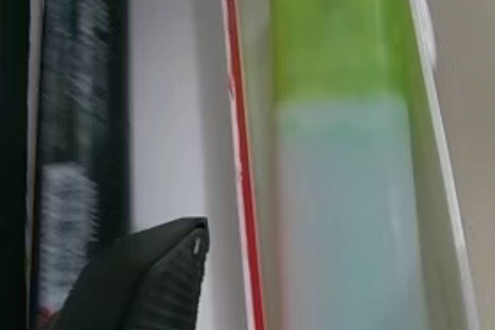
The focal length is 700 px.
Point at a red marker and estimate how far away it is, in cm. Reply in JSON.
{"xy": [77, 100], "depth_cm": 12.7}
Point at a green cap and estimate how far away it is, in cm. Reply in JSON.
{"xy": [341, 27], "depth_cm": 13.2}
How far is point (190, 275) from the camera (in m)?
0.10
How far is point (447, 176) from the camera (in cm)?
13.3
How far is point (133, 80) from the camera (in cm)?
14.8
